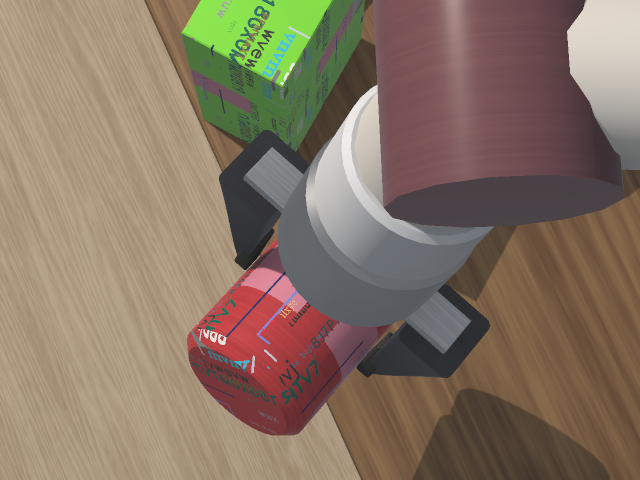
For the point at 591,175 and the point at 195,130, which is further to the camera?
the point at 195,130

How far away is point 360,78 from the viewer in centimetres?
103.8

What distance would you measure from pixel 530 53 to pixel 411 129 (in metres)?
0.048

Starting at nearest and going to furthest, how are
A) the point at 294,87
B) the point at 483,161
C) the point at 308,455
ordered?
the point at 483,161, the point at 294,87, the point at 308,455

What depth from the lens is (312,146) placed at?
1.030 m

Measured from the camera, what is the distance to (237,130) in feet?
3.320

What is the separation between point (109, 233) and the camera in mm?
1856

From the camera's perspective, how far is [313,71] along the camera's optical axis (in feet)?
3.043

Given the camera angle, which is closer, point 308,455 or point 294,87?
point 294,87

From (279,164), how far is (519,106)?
0.739 ft

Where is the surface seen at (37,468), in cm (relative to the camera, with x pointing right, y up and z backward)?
(-31.0, -25.1, -180.5)

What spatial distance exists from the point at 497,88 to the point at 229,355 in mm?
287

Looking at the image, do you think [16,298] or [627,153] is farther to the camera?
[16,298]

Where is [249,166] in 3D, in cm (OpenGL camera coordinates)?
(-3.2, 3.4, -75.7)

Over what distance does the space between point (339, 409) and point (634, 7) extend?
485 millimetres

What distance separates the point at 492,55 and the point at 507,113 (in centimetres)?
2.1

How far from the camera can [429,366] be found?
2.443ft

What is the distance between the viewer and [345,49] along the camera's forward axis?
1003mm

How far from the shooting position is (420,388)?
1001 mm

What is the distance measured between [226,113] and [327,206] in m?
0.325

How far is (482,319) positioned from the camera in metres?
0.760

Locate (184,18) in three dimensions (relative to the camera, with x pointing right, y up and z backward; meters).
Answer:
(-0.086, 0.141, -1.046)

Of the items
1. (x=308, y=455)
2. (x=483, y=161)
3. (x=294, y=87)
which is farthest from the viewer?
(x=308, y=455)
